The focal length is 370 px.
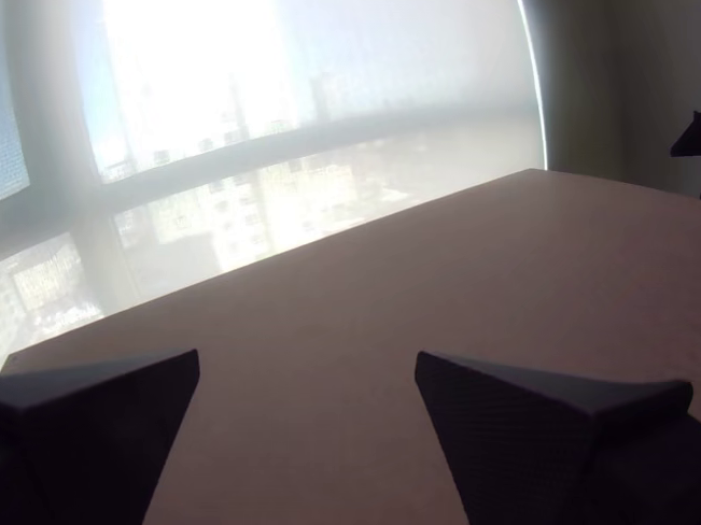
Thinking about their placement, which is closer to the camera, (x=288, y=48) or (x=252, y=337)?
(x=252, y=337)

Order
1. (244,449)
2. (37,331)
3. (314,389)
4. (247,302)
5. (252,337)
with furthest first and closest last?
(37,331)
(247,302)
(252,337)
(314,389)
(244,449)

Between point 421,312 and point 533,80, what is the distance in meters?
1.087

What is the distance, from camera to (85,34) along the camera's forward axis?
41.5 centimetres

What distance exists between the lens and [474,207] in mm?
587

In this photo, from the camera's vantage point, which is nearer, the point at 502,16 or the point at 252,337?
the point at 252,337

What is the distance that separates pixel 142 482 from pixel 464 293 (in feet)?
1.084

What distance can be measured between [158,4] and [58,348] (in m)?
0.575

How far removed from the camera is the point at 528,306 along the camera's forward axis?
1.036ft

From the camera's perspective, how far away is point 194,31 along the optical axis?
0.517 meters

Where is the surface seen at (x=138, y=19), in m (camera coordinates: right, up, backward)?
(-0.346, 0.421, -0.456)

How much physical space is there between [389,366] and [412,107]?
0.690 meters

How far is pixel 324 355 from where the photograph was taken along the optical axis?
0.976 feet

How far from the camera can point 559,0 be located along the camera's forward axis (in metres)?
0.825

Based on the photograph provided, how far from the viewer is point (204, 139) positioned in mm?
590

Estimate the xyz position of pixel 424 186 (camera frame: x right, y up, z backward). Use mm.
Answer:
(182, 182, -877)

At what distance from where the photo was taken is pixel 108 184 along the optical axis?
52.2 centimetres

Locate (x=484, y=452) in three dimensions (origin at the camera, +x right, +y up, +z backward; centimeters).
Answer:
(3.1, -4.2, -7.2)

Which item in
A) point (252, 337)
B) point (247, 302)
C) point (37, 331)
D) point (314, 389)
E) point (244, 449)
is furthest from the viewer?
point (37, 331)

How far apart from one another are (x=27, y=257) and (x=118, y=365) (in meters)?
0.646

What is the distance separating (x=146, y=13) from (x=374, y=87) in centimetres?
48.1

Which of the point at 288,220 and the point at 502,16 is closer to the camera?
the point at 288,220

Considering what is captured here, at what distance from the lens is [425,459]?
191 mm
